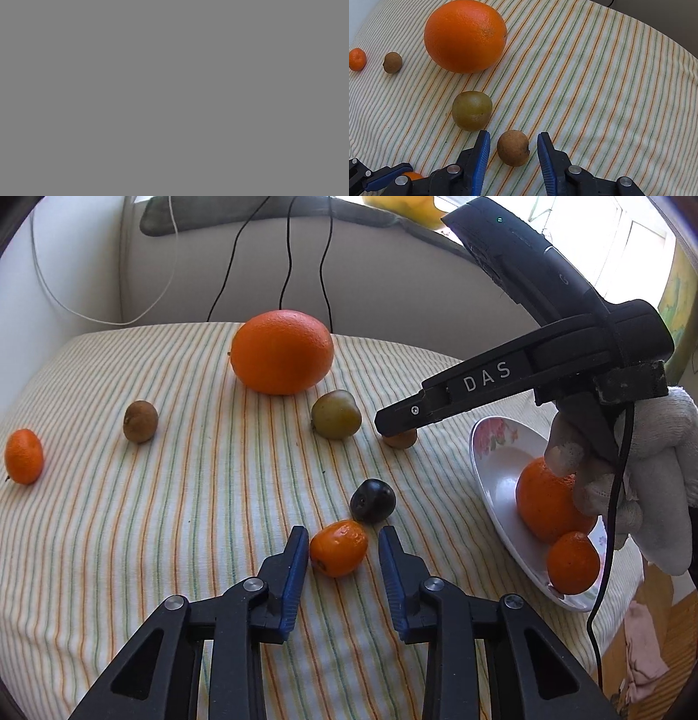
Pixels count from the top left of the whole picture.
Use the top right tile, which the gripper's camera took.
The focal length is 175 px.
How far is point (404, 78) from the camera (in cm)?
18.3
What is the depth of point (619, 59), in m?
0.143
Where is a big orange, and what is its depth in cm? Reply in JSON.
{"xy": [465, 36], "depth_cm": 11.8}
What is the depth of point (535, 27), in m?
0.168
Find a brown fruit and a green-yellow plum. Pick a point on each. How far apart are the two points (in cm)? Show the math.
Brown fruit: pixel (512, 147), depth ~ 12.0 cm
Green-yellow plum: pixel (471, 110), depth ~ 12.8 cm
Difference in the image plane ~ 4.0 cm
Depth difference = 12.8 - 12.0 = 0.8 cm
Distance = sqrt(difference in the image plane**2 + depth difference**2) = sqrt(4.0**2 + 0.8**2) = 4.1 cm
